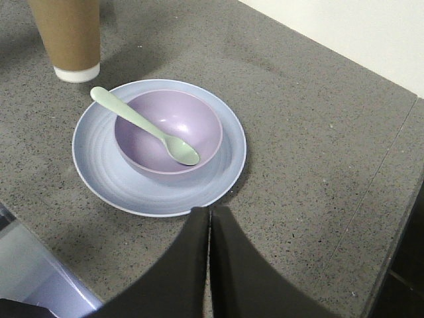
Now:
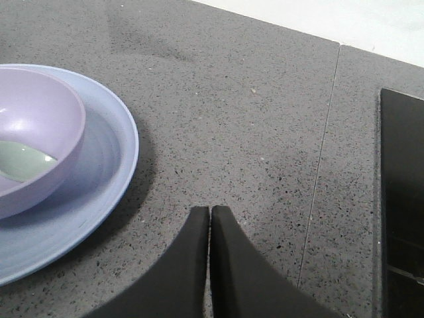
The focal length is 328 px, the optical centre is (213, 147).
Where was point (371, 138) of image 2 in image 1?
[413, 185]
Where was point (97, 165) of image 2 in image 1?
[217, 160]
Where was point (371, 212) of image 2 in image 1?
[391, 238]
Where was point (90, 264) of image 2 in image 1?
hidden
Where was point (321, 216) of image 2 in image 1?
[354, 230]
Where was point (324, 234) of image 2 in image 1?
[353, 242]
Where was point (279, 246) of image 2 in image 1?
[320, 241]
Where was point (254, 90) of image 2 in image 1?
[331, 125]
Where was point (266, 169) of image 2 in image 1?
[325, 188]
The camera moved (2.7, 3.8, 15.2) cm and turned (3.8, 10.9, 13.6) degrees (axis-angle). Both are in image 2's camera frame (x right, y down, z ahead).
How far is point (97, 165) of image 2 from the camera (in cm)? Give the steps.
In image 1: (217, 160)
Lens distortion: small
Corrected for the turn = (217, 160) rotated by (-3.8, -10.9, -13.6) degrees = (160, 188)
Shift in x = 160 − 97 = 63 px
Pixels from centre = 160 − 213 = -53 px
Depth = (focal length × move right − pixels from centre × move ahead) ÷ shift = (328 × 2.7 − (-53) × 15.2) ÷ 63 = (885.6 − (-805.6)) ÷ 63 = 1691.2 ÷ 63 = 26.8 cm
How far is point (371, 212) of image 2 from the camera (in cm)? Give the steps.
In image 1: (391, 238)
Lens distortion: small
Corrected for the turn = (391, 238) rotated by (-3.8, -10.9, -13.6) degrees = (337, 218)
Shift in x = 337 − 371 = -34 px
Pixels from centre = 337 − 213 = 124 px
Depth = (focal length × move right − pixels from centre × move ahead) ÷ shift = (328 × 2.7 − 124 × 15.2) ÷ (-34) = (885.6 − 1884.8) ÷ (-34) = -999.2 ÷ (-34) = 29.4 cm
